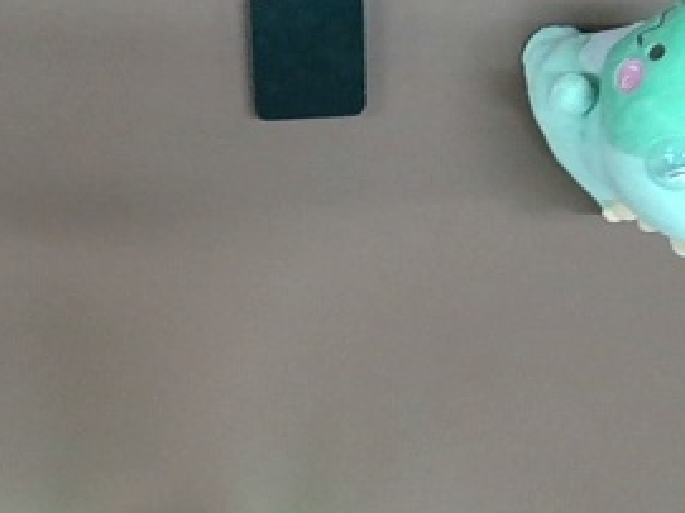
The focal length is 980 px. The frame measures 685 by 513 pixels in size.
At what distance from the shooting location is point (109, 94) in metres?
0.62

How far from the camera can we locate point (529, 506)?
76.4 cm

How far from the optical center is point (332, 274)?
0.68 metres

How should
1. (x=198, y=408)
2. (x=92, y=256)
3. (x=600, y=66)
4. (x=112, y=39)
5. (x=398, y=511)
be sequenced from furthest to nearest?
(x=398, y=511) → (x=198, y=408) → (x=92, y=256) → (x=112, y=39) → (x=600, y=66)

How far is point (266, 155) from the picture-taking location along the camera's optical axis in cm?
64.2

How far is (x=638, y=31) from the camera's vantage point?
505 mm

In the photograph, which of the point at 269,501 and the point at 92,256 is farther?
the point at 269,501

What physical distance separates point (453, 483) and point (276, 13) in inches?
14.69

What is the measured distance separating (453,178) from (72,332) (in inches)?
11.21

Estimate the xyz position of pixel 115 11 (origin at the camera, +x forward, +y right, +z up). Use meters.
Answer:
(0.597, -0.143, 0.155)

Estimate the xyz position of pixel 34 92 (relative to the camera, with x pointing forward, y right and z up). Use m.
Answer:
(0.612, -0.200, 0.107)

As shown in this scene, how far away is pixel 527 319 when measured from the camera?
70.3 cm

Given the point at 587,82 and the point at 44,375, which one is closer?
the point at 587,82

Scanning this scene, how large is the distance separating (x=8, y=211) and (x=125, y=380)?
14.9cm

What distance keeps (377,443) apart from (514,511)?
4.72 inches

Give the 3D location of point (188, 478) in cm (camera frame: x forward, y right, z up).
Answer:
(73.4, -11.7, -16.6)

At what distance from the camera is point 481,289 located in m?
0.69

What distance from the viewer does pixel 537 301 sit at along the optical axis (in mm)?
699

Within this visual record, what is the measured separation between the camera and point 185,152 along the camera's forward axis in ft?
2.09

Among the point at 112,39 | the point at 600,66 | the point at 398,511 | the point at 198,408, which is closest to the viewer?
the point at 600,66

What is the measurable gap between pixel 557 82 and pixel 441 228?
150 millimetres

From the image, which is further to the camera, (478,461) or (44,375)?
(478,461)

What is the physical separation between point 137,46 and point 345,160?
0.15 metres
